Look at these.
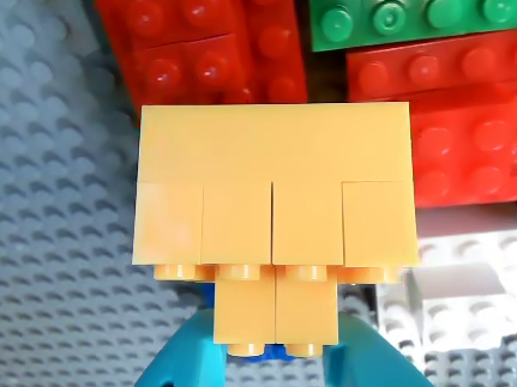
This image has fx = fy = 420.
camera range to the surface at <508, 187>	3 in
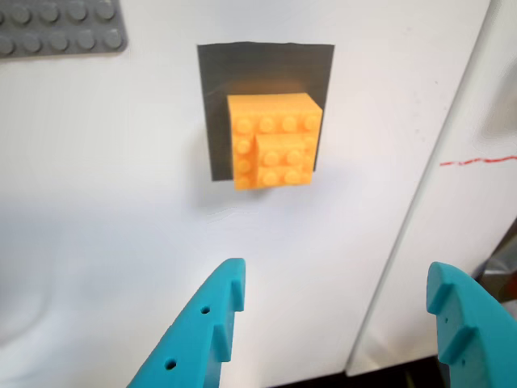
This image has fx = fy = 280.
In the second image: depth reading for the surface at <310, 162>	4 in
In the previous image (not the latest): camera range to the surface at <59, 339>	6 in
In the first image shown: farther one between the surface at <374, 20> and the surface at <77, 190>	the surface at <77, 190>
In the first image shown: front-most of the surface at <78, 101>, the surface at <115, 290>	the surface at <78, 101>
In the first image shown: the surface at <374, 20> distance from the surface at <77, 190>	3 in
